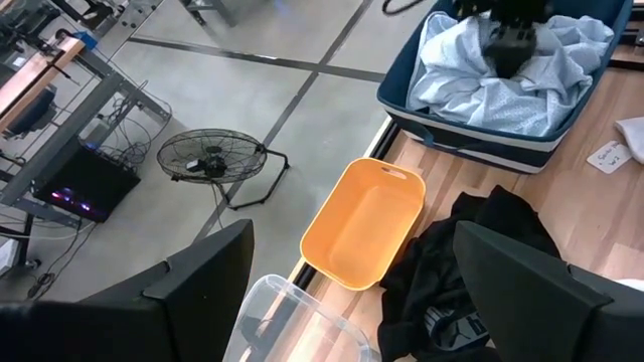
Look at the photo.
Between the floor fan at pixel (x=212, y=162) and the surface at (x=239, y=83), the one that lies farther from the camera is the surface at (x=239, y=83).
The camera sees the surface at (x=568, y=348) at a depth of 0.06 m.
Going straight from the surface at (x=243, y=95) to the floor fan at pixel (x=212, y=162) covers 1.06 m.
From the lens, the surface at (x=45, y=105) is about 2.59 m away.
